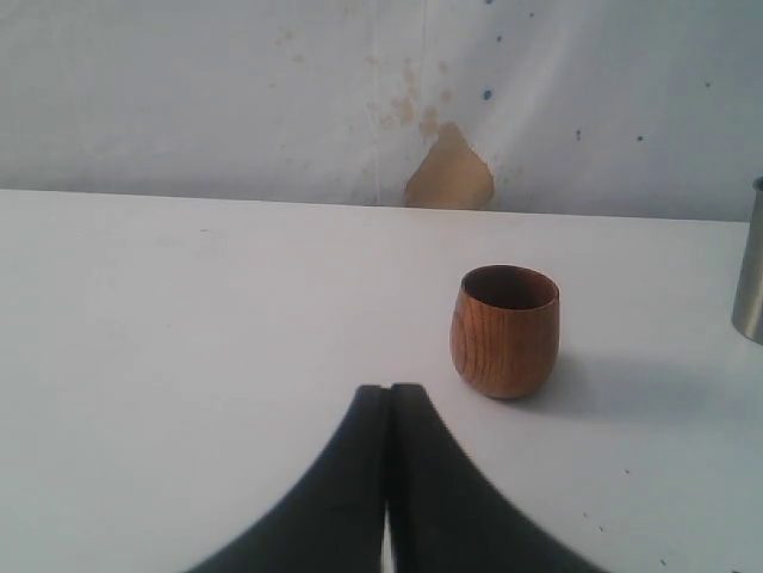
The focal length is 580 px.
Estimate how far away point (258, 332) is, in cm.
48.6
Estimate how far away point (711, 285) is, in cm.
57.1
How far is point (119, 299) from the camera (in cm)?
53.0
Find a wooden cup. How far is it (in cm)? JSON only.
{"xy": [504, 330], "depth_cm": 38.1}
